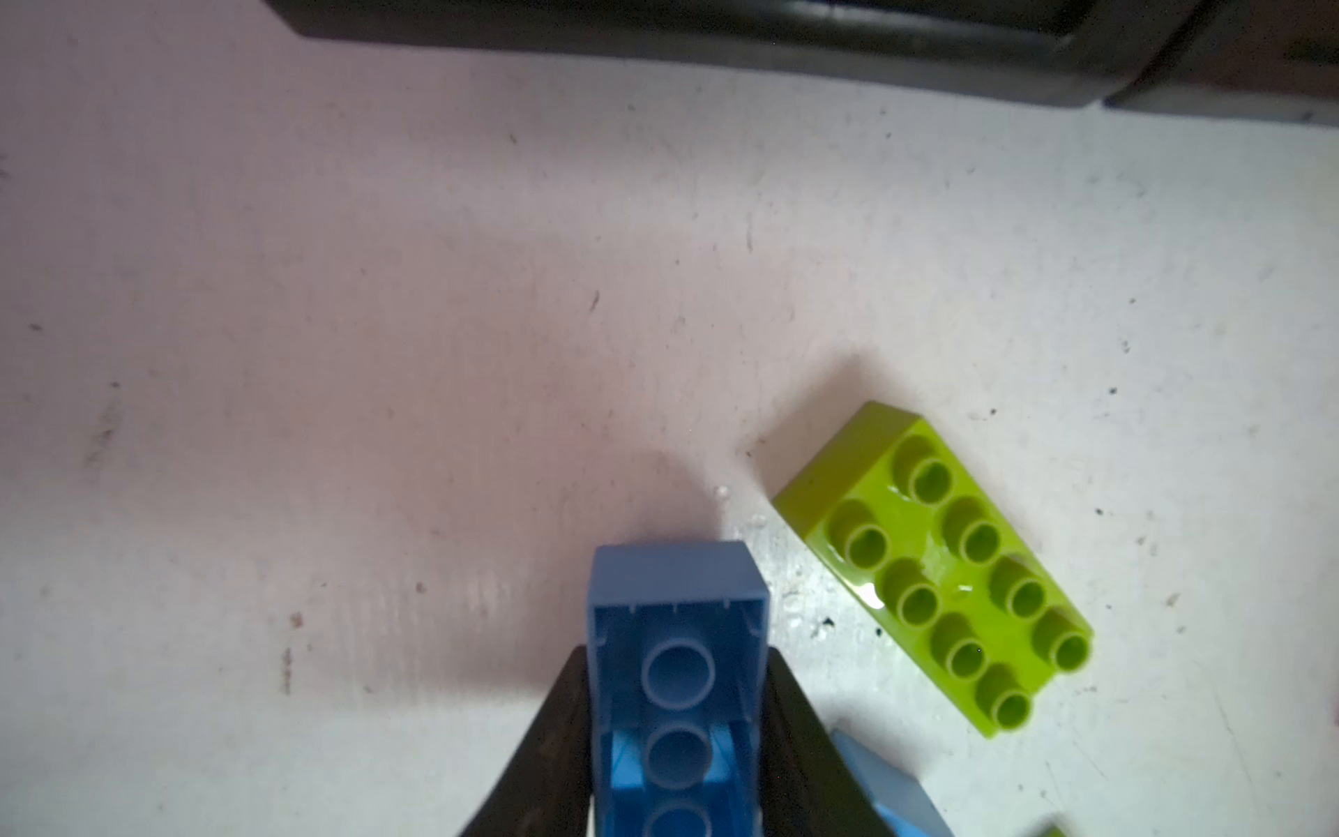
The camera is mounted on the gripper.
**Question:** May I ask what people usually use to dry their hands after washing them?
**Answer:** A towel

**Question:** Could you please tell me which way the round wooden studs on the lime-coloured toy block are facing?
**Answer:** The studs face up towards the camera, but they look like plastic rather than wood.

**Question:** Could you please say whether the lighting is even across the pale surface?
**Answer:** No, it's uneven, with a dimmer pinkish tint towards the left and brighter areas towards the right.

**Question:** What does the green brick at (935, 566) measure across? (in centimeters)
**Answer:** 3.1 centimetres

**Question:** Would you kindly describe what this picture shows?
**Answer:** A gripper with dark fingers holds a blue toy brick with its hollow underside showing, above a pale, speckled surface where a green toy brick lies near another blue piece, with a black object along the top edge.

